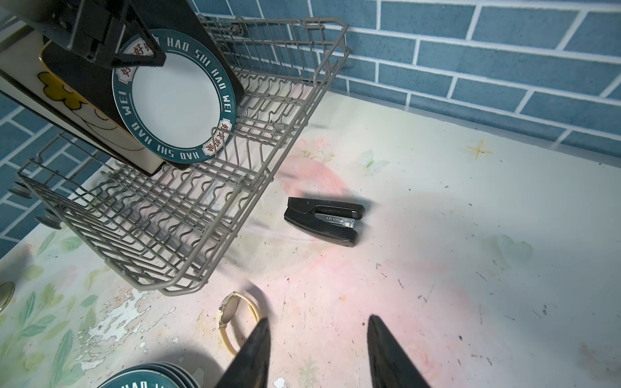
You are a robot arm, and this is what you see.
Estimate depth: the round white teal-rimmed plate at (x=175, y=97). 33.9 centimetres.
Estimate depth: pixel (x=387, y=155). 33.8 centimetres.
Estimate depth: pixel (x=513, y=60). 27.9 centimetres.
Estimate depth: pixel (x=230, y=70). 40.5 centimetres.
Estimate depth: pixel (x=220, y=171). 38.4 centimetres.
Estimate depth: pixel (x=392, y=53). 35.0 centimetres.
